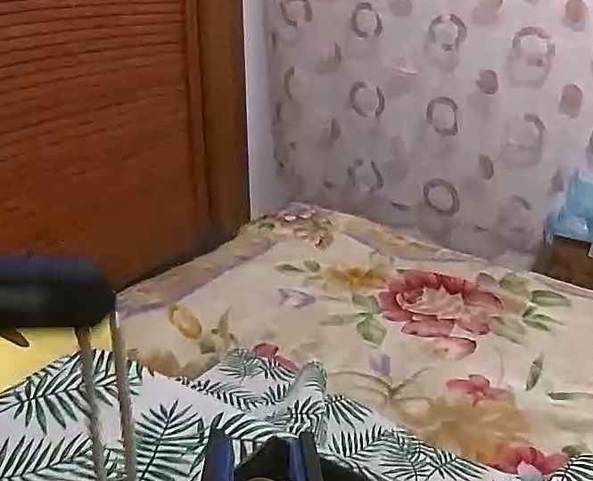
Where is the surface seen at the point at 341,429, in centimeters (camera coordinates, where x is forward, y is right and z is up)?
(77.9, 7.0, -27.9)

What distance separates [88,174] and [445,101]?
4.578ft

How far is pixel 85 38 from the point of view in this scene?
1039 millimetres

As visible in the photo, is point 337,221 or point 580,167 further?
point 580,167

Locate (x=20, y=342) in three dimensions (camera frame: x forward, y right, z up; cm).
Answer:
(70.6, -39.5, -13.8)

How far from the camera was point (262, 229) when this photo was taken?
149.3cm

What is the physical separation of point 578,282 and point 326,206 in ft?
3.75

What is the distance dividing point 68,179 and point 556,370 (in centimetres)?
105.8

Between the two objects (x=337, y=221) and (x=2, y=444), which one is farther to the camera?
(x=337, y=221)

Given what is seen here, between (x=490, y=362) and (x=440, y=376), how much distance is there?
12.3 cm

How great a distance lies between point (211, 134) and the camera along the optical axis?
146.2 centimetres

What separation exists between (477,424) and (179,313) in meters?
0.59

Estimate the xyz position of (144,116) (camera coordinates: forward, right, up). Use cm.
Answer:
(123.7, -35.0, 29.9)

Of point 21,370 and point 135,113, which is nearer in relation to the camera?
point 21,370

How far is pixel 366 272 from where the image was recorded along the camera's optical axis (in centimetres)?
132.7

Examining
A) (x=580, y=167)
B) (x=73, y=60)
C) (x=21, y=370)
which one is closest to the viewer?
(x=21, y=370)

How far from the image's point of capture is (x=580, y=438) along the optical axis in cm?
76.5

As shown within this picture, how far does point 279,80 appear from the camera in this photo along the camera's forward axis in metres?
2.34

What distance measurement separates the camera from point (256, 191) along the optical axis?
2553 millimetres

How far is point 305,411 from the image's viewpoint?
29.49 inches

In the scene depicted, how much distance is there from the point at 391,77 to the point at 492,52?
419mm

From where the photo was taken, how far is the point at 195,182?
144.2 centimetres

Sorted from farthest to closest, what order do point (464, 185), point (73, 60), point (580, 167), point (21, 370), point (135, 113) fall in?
point (464, 185)
point (580, 167)
point (135, 113)
point (73, 60)
point (21, 370)
